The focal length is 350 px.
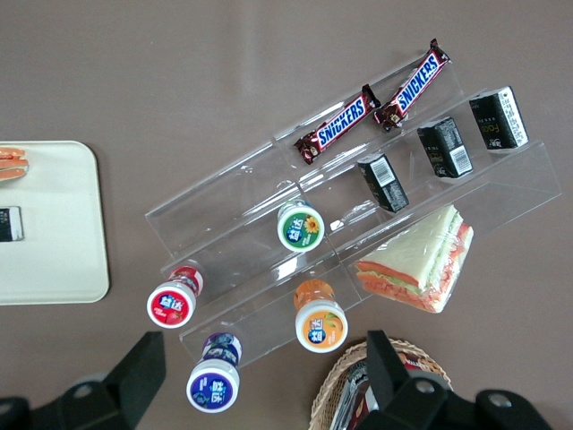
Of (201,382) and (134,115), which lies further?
(134,115)

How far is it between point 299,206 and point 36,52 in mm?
476

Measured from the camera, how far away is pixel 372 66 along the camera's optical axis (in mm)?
540

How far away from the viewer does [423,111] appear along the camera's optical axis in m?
0.55

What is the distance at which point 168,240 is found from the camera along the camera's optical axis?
1.878ft

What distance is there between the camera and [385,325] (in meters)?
0.61

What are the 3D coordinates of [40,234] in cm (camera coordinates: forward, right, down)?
(56.1, -41.0, 3.1)

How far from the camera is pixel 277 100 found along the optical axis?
54.4cm

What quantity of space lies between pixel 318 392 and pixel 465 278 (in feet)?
1.10

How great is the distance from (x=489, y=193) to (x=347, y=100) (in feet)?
0.89

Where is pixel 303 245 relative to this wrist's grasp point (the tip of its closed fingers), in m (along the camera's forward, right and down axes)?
(0.254, 0.026, -0.018)

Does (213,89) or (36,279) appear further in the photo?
(36,279)

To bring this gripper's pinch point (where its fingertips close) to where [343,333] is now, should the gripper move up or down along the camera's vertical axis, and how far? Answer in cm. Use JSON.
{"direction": "down", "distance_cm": 7.2}

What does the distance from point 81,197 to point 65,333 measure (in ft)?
0.80

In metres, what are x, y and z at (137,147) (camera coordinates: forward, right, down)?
(0.547, -0.244, -0.109)

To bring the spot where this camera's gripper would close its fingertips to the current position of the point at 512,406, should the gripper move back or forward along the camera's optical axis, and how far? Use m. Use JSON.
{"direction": "back", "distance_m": 0.069}

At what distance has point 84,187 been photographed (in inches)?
21.72

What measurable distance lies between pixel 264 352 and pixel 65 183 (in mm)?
412

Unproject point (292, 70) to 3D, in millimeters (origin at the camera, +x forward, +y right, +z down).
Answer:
(537, 3, -227)

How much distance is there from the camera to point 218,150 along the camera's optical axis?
553 mm

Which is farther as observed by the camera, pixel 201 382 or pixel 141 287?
pixel 141 287

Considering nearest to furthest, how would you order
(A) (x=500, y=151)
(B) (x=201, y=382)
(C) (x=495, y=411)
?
(C) (x=495, y=411) < (B) (x=201, y=382) < (A) (x=500, y=151)

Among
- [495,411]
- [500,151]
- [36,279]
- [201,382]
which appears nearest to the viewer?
[495,411]

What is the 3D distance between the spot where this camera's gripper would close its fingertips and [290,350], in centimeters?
49.4

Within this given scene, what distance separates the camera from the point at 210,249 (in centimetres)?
57.7

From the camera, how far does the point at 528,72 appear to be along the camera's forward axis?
548 millimetres

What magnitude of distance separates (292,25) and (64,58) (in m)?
0.35
